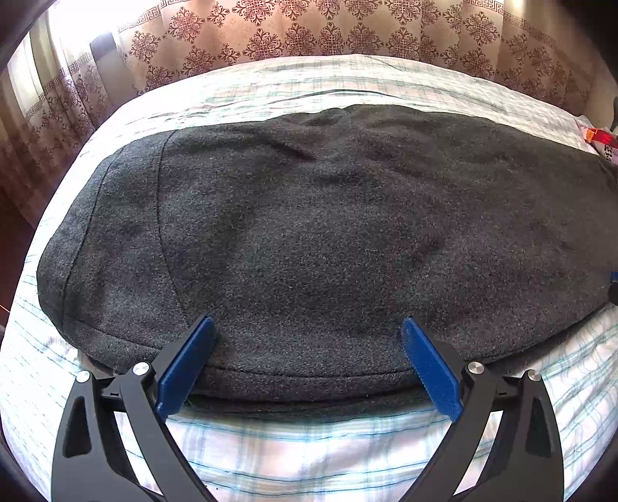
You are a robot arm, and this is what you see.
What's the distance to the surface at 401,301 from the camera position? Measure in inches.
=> It's roughly 4.4 in from the lens.
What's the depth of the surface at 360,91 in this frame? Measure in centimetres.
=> Estimated at 27.7 cm.
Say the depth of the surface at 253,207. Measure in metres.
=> Its depth is about 0.147 m.
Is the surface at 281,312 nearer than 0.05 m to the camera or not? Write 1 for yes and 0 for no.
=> 0
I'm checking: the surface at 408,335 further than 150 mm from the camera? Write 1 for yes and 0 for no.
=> 0
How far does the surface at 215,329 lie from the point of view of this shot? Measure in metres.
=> Estimated at 0.107 m.
